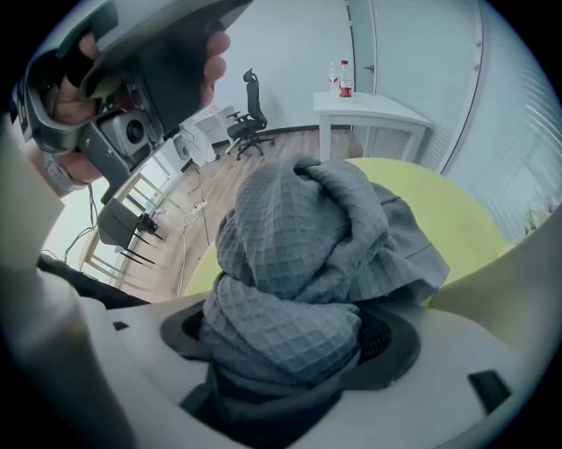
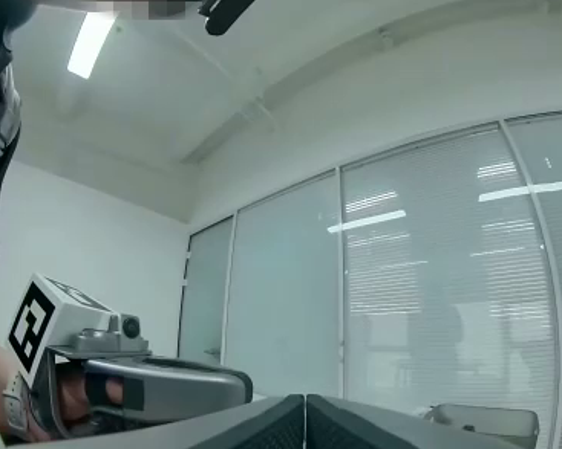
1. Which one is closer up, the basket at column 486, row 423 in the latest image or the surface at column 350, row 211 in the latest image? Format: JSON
{"value": "basket at column 486, row 423 in the latest image"}
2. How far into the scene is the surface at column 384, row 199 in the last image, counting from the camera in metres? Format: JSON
{"value_m": 1.37}
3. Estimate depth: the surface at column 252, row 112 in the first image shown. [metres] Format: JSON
{"value_m": 1.51}
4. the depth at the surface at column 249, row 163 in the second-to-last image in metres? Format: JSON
{"value_m": 1.81}
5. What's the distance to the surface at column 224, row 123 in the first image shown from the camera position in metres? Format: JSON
{"value_m": 2.02}
